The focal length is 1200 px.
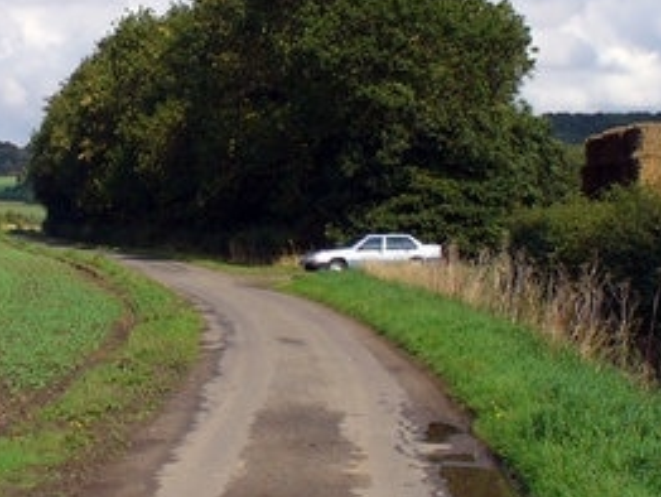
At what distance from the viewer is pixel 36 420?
1396 centimetres

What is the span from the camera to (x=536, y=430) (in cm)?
1266

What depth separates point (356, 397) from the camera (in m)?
16.4

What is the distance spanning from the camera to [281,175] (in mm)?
53765

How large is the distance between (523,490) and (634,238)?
11566mm

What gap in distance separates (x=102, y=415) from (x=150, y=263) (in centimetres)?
3851

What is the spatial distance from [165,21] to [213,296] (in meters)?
44.3

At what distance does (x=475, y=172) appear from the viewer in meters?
44.8

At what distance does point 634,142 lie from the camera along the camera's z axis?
3783cm

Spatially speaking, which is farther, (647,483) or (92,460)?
(92,460)

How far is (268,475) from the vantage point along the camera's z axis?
11487 mm

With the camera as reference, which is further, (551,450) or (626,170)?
(626,170)

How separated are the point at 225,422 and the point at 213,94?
4087 cm

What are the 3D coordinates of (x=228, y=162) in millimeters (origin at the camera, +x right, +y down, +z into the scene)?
(-4728, -3969, 55169)

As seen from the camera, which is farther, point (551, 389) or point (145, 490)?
point (551, 389)

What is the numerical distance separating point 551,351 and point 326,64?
88.0ft

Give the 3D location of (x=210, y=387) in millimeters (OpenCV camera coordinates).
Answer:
(-1712, 1959, 17138)

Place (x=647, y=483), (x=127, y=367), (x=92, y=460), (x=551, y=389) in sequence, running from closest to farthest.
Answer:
(x=647, y=483) < (x=92, y=460) < (x=551, y=389) < (x=127, y=367)

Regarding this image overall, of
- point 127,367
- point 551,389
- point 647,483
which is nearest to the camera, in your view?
point 647,483

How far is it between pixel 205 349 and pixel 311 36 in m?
24.6

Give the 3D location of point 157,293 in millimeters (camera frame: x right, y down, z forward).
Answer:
(-4758, 1251, 32857)

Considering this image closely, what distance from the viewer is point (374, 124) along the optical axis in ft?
147

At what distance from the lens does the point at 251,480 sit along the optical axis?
11272mm
